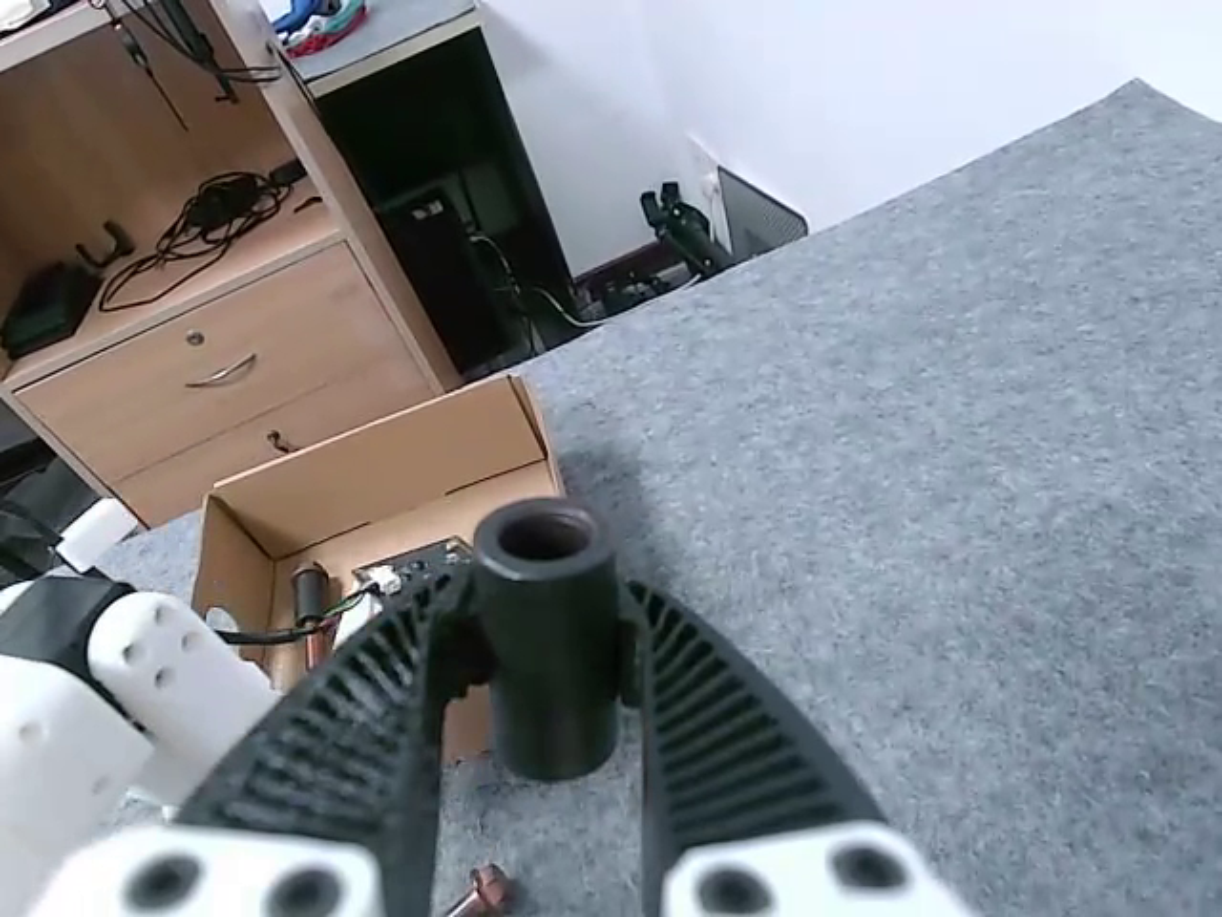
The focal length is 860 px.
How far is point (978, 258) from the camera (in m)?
0.512
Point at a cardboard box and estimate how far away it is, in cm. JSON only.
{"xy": [409, 478], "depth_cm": 50.8}
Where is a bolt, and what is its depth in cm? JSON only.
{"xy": [493, 883], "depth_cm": 33.9}
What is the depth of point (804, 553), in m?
0.411
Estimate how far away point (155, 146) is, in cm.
141.5
